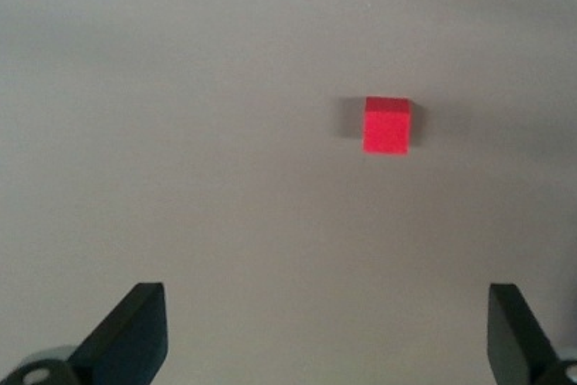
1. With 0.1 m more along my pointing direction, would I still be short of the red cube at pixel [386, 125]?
yep
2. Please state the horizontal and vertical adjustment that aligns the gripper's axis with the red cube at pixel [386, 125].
right 1.1 in, up 1.2 in
